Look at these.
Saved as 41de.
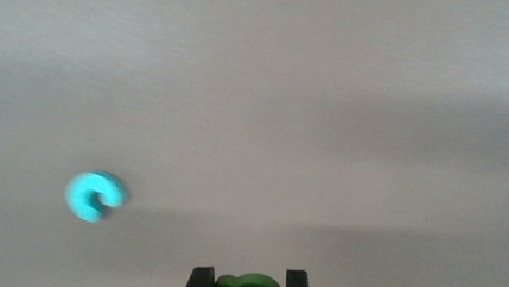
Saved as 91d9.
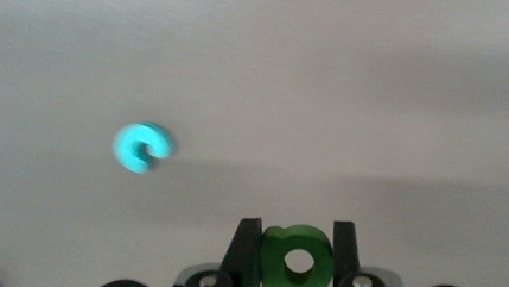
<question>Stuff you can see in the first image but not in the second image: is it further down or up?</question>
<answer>up</answer>
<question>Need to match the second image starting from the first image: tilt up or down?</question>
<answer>down</answer>
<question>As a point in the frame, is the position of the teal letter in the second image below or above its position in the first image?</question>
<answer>above</answer>
